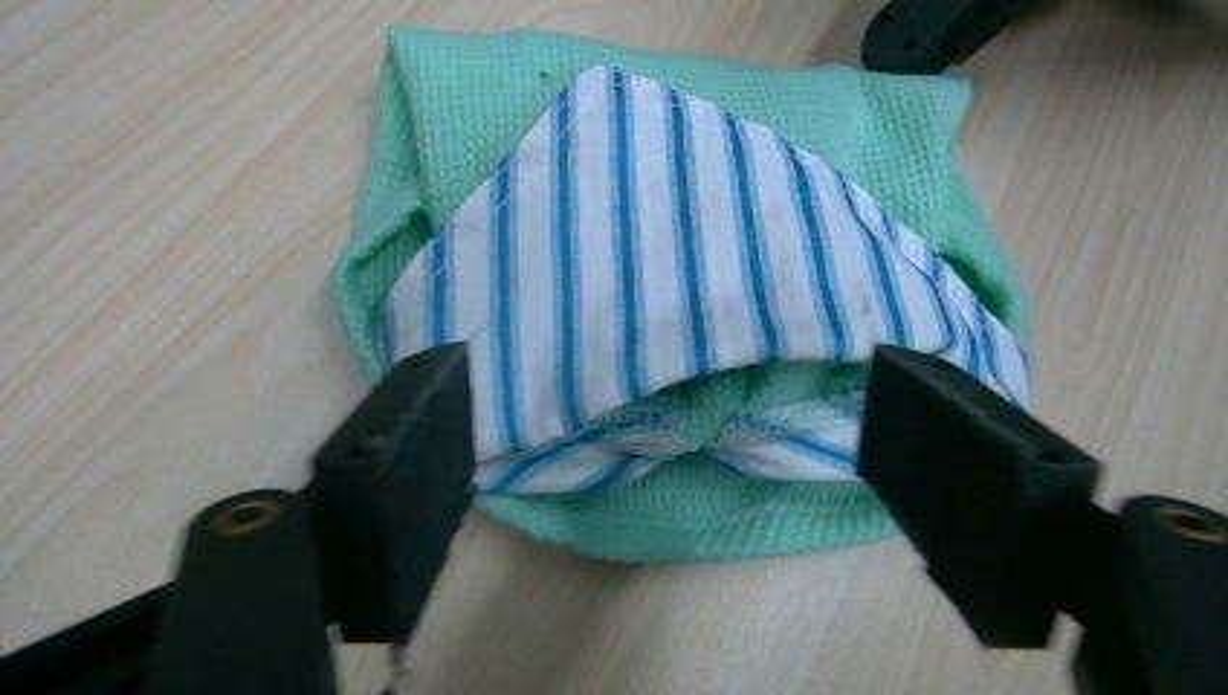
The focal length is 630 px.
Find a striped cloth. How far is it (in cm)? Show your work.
Location: (661, 253)
Edges: (575, 490), (853, 184)
Apparent span = √((853 − 575)² + (490 − 184)²) = 413 px
Actual span ≈ 9.2 cm
Depth = focal length × actual span ÷ apparent span = 630 × 9.2 ÷ 413 = 14.0 cm
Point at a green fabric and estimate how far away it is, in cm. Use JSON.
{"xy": [470, 88], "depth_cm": 15.6}
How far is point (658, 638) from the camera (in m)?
0.142
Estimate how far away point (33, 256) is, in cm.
14.7
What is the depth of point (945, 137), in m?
0.169
